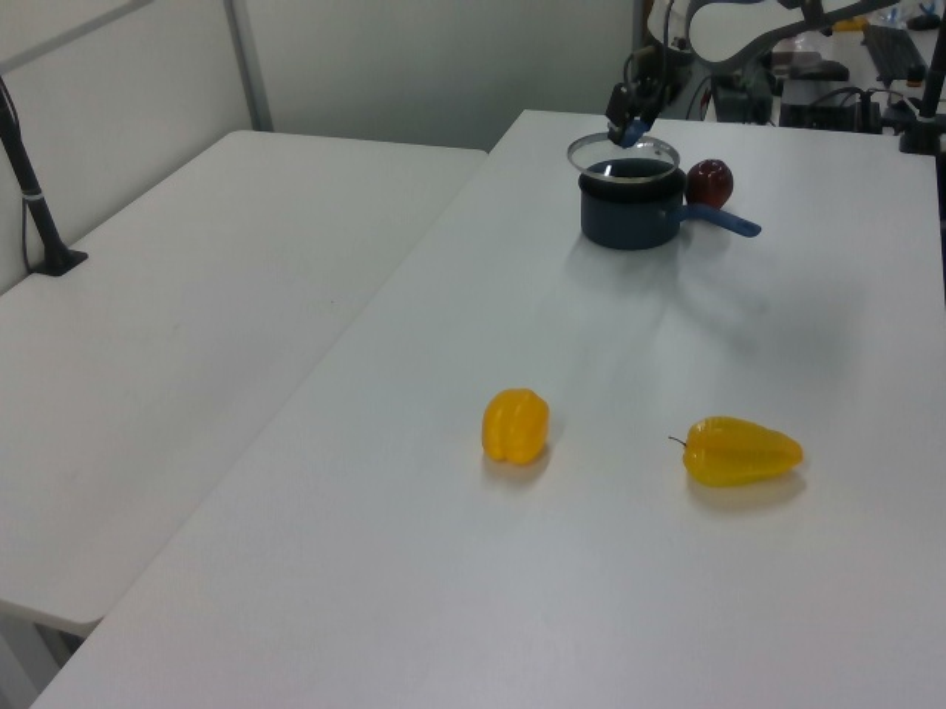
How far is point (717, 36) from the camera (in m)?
1.03
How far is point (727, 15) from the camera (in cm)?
101.4
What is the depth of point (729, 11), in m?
1.01
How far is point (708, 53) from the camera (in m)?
1.05
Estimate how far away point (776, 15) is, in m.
0.99
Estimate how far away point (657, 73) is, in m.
1.22
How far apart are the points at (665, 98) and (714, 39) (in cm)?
26.8
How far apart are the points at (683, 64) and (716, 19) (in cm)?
18.8
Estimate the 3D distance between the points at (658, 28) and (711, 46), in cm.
15.7
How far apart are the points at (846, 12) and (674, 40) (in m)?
0.26
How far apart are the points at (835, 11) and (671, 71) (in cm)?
28.7
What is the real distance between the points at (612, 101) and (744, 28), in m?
0.27
